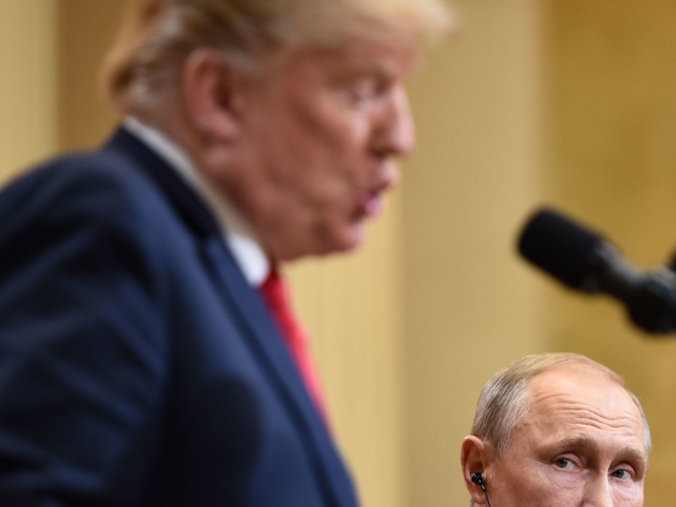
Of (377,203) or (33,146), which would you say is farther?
(33,146)

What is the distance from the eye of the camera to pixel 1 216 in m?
2.47

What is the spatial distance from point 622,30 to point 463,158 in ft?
4.02

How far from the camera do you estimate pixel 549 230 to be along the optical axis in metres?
5.05

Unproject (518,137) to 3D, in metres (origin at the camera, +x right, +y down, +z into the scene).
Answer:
(0.75, -0.48, 12.27)

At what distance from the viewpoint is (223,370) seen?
8.00 ft

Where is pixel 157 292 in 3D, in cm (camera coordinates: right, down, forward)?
(-15, 3, 243)

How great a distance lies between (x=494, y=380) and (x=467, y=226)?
8232mm

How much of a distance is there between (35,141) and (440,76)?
7.75 ft

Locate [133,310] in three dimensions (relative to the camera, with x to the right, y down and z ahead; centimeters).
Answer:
(-16, 5, 238)

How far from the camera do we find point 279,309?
2.82 meters

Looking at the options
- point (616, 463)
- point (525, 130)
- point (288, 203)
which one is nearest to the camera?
point (288, 203)

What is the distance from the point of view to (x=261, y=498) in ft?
7.82

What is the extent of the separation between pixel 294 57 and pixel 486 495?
3.48 feet

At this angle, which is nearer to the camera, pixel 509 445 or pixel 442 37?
pixel 442 37

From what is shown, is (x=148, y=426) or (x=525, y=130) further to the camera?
(x=525, y=130)

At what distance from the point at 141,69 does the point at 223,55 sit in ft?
0.39

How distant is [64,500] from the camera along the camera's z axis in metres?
2.24

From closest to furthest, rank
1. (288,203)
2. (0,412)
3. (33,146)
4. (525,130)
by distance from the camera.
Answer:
1. (0,412)
2. (288,203)
3. (33,146)
4. (525,130)

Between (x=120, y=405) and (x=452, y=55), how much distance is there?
986 cm

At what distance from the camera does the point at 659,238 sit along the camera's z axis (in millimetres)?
12577

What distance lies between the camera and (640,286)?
16.0 feet

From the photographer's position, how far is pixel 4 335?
2308 millimetres
